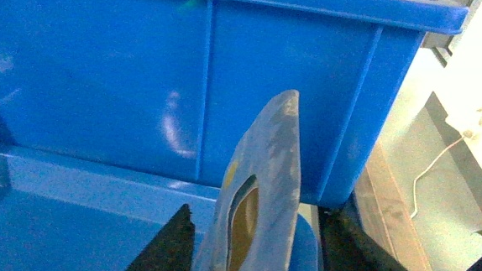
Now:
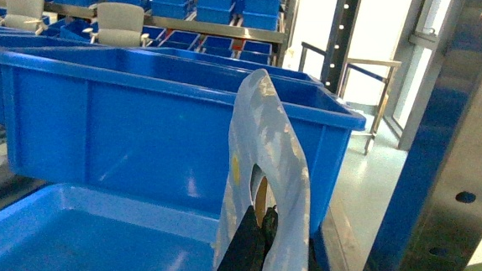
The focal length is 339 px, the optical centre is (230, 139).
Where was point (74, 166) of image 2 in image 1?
out of view
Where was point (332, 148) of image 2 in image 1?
[389, 67]
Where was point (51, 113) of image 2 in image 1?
out of view
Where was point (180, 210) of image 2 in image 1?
[134, 176]
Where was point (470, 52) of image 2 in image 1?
out of view
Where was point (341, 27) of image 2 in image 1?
out of view
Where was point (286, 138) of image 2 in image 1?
moved
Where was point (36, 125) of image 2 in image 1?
out of view
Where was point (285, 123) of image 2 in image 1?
moved
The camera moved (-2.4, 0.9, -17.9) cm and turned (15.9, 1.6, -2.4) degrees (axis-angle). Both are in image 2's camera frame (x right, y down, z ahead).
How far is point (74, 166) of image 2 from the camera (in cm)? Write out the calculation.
In image 1: out of view, so can't triangulate
Depth ~ 45.0 cm
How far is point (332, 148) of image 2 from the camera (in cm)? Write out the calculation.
In image 1: (389, 67)
Lens distortion: small
Corrected for the turn = (389, 67) rotated by (-15.9, -1.6, 2.4) degrees = (376, 169)
Disparity in x = 376 - 332 = 44 px
Pixels from centre = 376 - 230 = 146 px
Depth = (focal length * move right - pixels from centre * move ahead) / disparity = (339 * (-2.4) - 146 * (-17.9)) / 44 = (-813.6 - (-2613.4)) / 44 = 1799.8 / 44 = 40.9 cm
